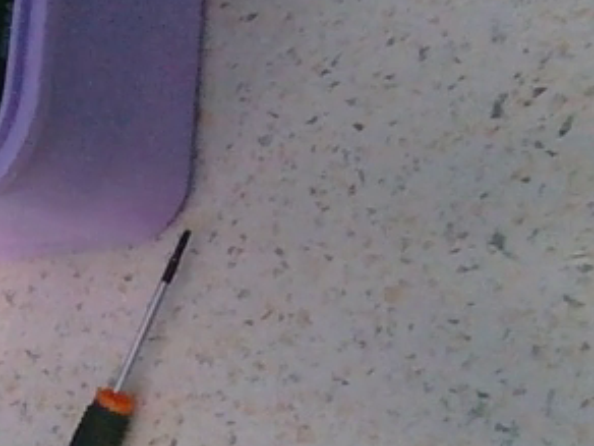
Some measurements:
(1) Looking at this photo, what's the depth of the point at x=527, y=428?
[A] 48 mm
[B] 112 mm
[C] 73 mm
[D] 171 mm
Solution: [D] 171 mm
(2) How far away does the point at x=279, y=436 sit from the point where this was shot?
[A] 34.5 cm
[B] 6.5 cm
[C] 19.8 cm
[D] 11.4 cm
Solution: [C] 19.8 cm
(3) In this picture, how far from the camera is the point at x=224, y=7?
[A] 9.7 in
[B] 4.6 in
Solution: [A] 9.7 in
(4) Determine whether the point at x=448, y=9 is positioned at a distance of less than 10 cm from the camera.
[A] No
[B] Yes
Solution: [A] No
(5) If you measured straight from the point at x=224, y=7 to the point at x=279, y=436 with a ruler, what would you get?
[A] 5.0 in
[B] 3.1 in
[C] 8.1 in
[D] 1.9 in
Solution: [A] 5.0 in
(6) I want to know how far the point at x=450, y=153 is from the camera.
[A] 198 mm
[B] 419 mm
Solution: [A] 198 mm
